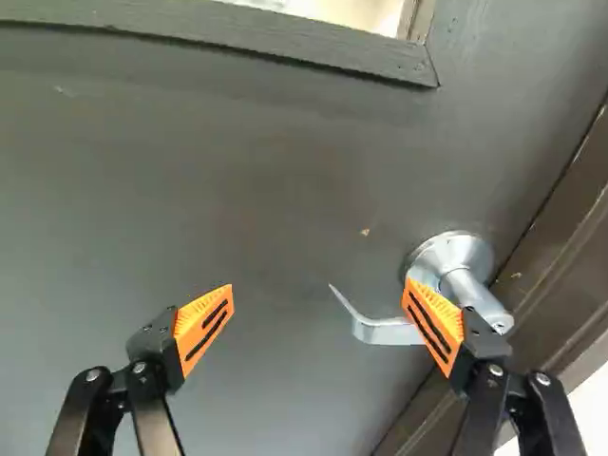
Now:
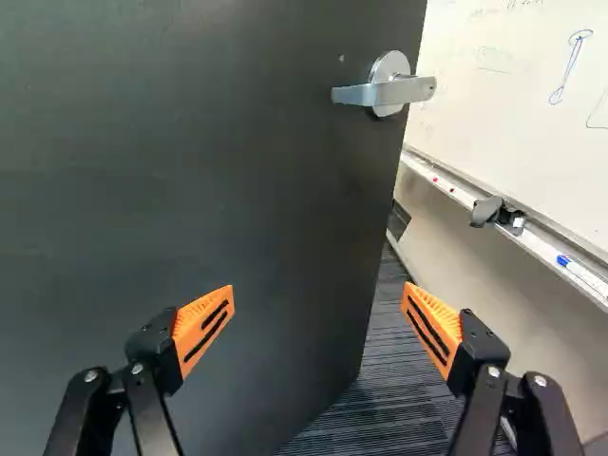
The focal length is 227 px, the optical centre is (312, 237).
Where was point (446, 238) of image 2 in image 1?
hidden
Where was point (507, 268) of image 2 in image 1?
hidden
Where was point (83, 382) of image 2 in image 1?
on the gripper
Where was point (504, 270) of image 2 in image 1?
hidden
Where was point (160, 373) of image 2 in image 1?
on the gripper
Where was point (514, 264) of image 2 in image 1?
hidden
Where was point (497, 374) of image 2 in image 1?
on the gripper
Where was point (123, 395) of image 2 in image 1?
on the gripper
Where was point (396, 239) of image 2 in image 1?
hidden
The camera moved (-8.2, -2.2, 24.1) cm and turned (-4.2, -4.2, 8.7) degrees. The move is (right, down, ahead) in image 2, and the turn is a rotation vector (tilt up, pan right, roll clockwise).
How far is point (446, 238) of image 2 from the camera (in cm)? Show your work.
Same point in image 1: hidden, so can't triangulate
Estimated depth ≈ 110.3 cm
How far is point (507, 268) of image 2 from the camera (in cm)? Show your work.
Same point in image 1: hidden, so can't triangulate
Estimated depth ≈ 78.6 cm
